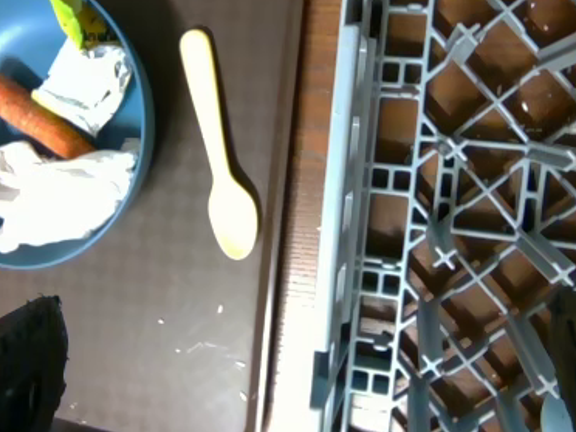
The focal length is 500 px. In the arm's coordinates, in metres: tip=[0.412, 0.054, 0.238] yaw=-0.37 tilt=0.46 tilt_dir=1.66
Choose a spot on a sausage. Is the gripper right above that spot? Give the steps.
Sausage: at (3, 96)
Spot straight below the gripper: (377, 199)
Offset right in the image ~ -0.264 m
Offset up in the image ~ 0.068 m
Image right, in the arm's axes = (cos(yaw), sin(yaw)) = (cos(-0.37), sin(-0.37)) = (0.932, -0.362)
Image up, in the arm's axes = (-sin(yaw), cos(yaw)) = (0.362, 0.932)
Move = offset right * image right + offset up * image up = -0.264 * (0.932, -0.362) + 0.068 * (0.362, 0.932) = (-0.221, 0.159) m
New position = tip + move = (0.412, 0.054) + (-0.221, 0.159) = (0.191, 0.213) m
Distance to move = sqrt((-0.221)**2 + 0.159**2) = 0.272 m
Lined up (within 0.02 m)? 0.272 >= 0.02, so no
